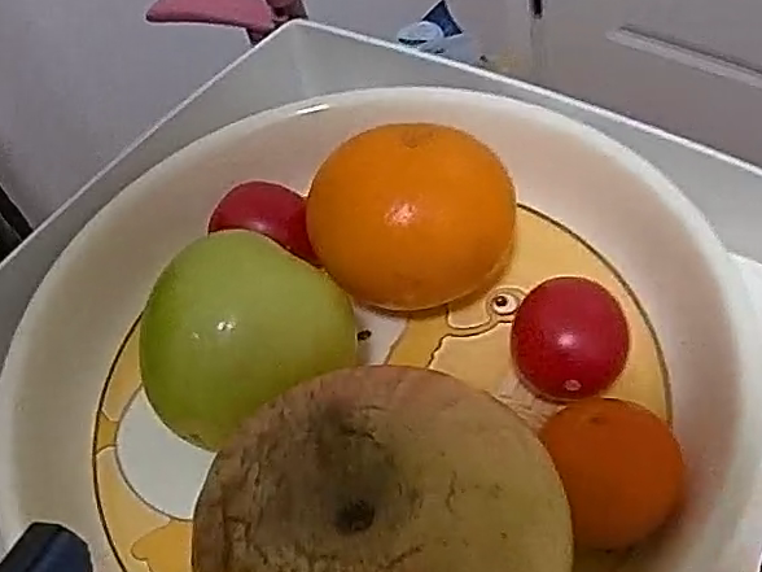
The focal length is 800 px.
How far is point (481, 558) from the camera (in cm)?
12.5
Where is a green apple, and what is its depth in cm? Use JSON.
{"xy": [237, 353], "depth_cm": 17.5}
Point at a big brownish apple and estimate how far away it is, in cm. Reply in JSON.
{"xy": [386, 548], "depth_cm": 12.5}
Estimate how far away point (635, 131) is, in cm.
22.1
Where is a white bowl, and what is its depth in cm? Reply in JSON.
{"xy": [717, 308], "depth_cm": 18.8}
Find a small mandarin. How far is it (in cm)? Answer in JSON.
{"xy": [613, 470], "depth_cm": 16.1}
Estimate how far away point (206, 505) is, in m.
0.138
